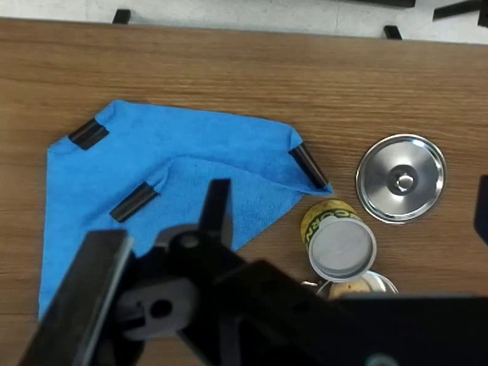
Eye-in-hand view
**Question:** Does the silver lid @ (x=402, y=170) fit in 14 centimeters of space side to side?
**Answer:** yes

